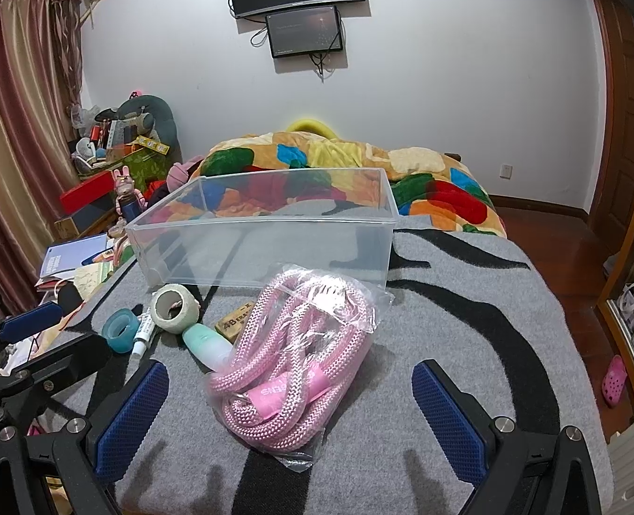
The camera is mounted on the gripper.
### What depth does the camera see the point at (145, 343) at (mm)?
198mm.

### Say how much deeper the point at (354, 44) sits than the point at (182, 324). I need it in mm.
I'd say 1097mm.

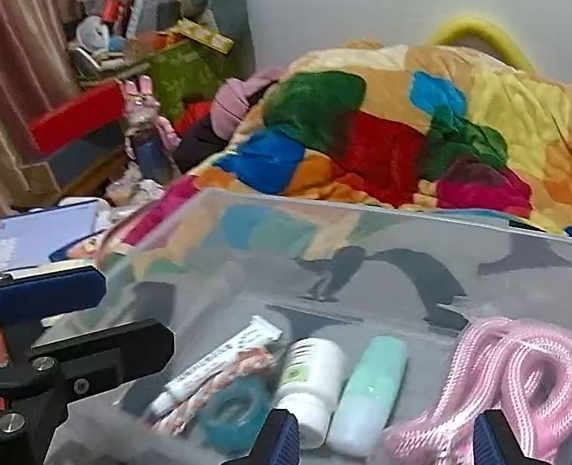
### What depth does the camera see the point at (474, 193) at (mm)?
596mm.

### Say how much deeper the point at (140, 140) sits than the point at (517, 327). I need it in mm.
I'd say 916mm.

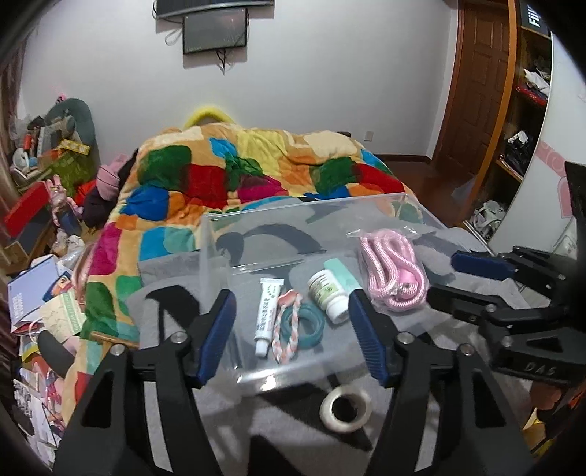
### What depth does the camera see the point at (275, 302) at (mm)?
208mm.

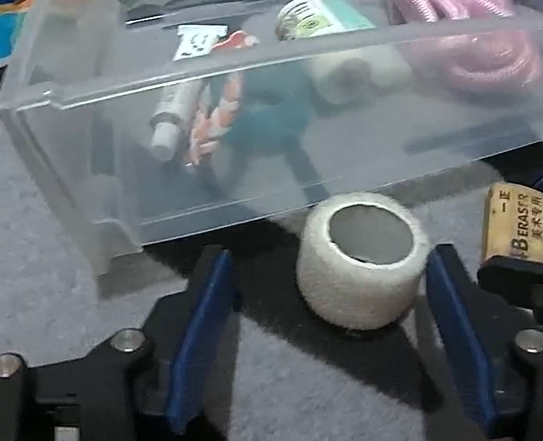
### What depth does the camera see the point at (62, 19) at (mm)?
124mm.

